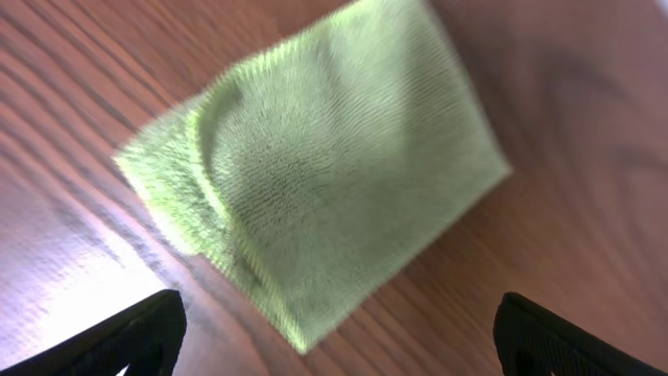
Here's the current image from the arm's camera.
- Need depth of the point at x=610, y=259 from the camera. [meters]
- 0.230m.
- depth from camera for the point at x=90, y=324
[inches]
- 6.8in.
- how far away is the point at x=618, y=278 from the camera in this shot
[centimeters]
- 23.2cm.
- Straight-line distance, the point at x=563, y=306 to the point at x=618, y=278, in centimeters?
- 4.7cm.
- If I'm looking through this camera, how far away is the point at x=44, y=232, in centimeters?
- 16.6cm.
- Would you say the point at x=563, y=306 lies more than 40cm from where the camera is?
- No.
